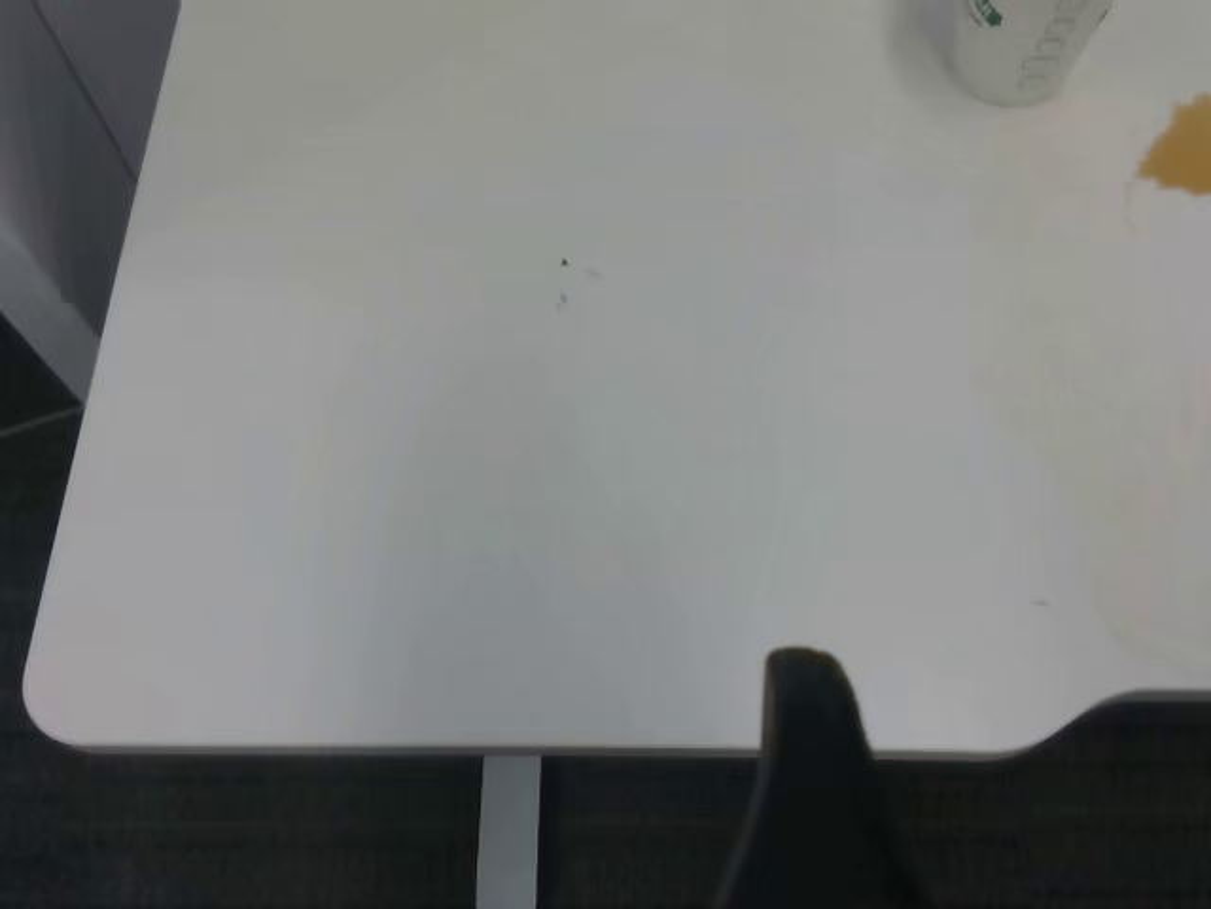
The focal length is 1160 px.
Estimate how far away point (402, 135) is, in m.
0.611
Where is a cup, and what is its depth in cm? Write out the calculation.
Pixel: (1011, 48)
Opposite edges: (952, 53), (1081, 53)
Size in the image = 1081 - 952 = 129 px
Physical size: about 6.3 cm
Distance = focal length * physical size / size in the image = 1160 * 6.3 / 129 = 56.7 cm
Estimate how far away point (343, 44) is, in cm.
63.8
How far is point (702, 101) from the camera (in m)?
0.615
